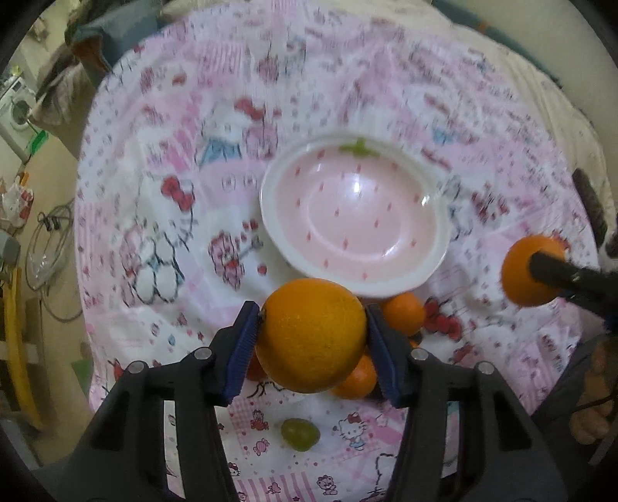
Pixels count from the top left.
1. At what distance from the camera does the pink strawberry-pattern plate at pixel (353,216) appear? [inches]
9.8 inches
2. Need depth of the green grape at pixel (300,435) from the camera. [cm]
14.5 centimetres
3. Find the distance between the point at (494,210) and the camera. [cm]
27.2 centimetres
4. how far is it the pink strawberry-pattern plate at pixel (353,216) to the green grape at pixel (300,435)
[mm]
215 millimetres
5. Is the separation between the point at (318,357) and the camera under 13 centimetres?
yes
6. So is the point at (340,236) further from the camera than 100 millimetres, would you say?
yes
